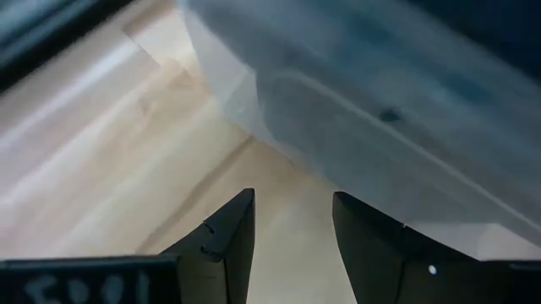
Estimate the distance between the camera and the spot at pixel (484,211). Reply in plain English. Approximately 18.8 cm.
What's the camera's distance to the spot at pixel (85,70)? Reply in plain English. 18.4 cm, roughly.
Say the depth of the spot at pixel (309,291). Reply in plain English. 16.8 cm or so.
How far apart, point to point, are the spot at pixel (309,291) and the spot at pixel (484,211)? Reply in plain English. They're about 13.4 cm apart.
What's the range from the camera to the spot at pixel (210,176)? Reply in plain English. Close to 17.7 cm.
Range to the spot at pixel (120,117)? Reply in plain English. The depth is 17.9 cm.
Estimate how far from the lens the spot at pixel (30,78) is. Reply in plain English. Estimated at 17.8 cm.
